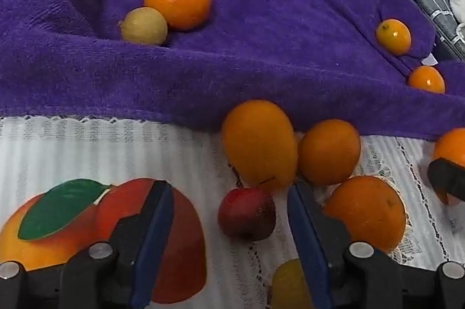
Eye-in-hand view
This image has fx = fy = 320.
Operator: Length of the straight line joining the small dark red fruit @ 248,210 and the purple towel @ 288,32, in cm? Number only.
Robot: 14.8
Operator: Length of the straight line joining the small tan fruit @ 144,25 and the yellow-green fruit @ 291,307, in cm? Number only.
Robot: 14.4
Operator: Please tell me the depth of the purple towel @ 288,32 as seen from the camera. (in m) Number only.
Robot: 0.226
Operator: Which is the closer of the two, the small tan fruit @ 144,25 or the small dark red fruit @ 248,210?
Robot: small dark red fruit
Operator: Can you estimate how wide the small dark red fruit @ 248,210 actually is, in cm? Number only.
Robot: 2.3
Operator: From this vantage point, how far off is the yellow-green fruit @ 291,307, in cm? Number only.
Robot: 10.1
